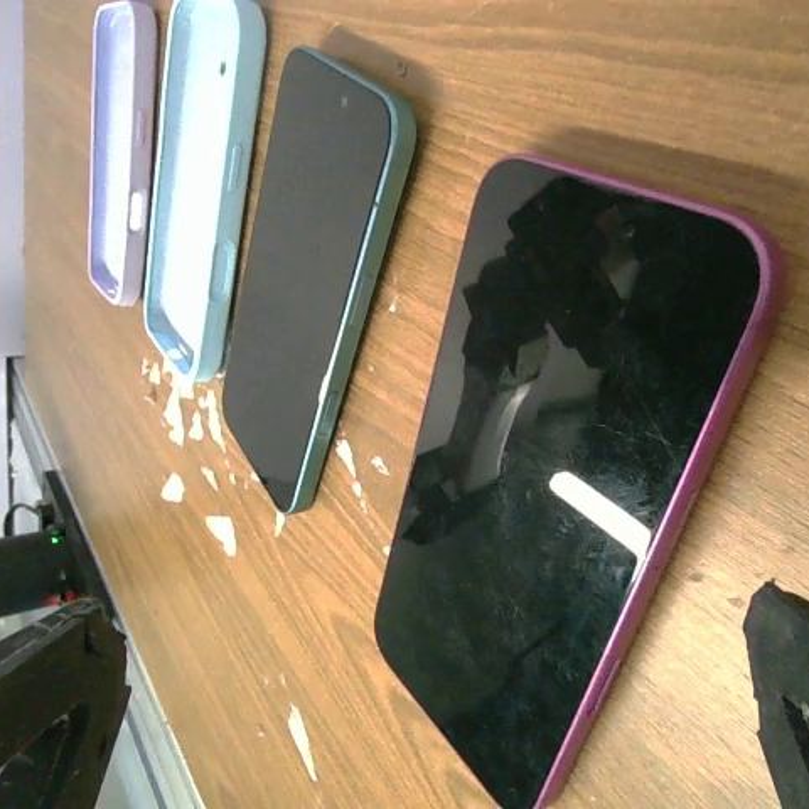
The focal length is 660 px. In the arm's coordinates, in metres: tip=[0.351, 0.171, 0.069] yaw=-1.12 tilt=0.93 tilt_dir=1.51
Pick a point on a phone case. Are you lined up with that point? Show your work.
Phone case: pixel (214, 63)
Spot straight below the gripper: (625, 567)
Error right in the picture ≈ -0.190 m
Error up in the picture ≈ 0.162 m
Picture right, in the arm's axes = (cos(yaw), sin(yaw)) = (cos(-1.12), sin(-1.12)) = (0.436, -0.900)
Picture up, in the arm's axes = (-sin(yaw), cos(yaw)) = (0.900, 0.436)
Move = error right * picture right + error up * picture up = -0.190 * (0.436, -0.900) + 0.162 * (0.900, 0.436) = (0.063, 0.242) m
Target = tip + move = (0.351, 0.171) + (0.063, 0.242) = (0.414, 0.413) m
Distance to move = sqrt(0.063^2 + 0.242^2) = 0.250 m
Lined up (within 0.02 m)? 0.250 >= 0.02, so no
